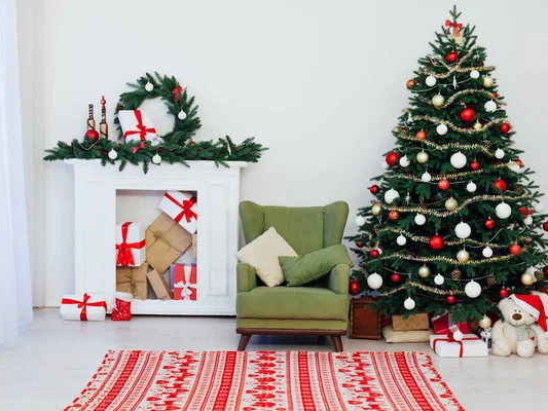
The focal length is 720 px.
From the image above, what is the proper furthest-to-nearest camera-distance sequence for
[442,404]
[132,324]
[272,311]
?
[132,324] > [272,311] > [442,404]

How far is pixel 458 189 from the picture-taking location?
4.76 meters

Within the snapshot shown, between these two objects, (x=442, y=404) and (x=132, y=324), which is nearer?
(x=442, y=404)

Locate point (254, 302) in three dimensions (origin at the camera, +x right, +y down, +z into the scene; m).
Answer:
(-0.12, 0.59, 4.40)

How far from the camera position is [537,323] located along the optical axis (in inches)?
187

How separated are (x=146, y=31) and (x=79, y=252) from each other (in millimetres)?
1790

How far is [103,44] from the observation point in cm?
564

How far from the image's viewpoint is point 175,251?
18.5 ft

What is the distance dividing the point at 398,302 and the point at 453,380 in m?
0.88

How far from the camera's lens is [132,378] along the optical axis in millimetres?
3921

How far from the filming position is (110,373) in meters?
4.00

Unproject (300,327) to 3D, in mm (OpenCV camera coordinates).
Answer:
(164, 747, 4413)

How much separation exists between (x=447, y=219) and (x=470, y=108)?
0.75m

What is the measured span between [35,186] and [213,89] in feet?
5.21

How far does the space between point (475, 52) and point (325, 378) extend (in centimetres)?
241

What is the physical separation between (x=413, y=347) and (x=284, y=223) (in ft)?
4.13

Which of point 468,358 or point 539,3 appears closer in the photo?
point 468,358

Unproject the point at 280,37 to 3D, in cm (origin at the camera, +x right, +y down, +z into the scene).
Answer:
(5, -132, 565)

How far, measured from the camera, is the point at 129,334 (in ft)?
16.1

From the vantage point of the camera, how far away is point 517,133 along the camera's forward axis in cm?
576

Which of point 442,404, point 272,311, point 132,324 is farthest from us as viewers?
point 132,324

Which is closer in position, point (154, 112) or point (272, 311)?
point (272, 311)

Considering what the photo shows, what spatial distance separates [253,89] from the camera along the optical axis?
18.6 ft
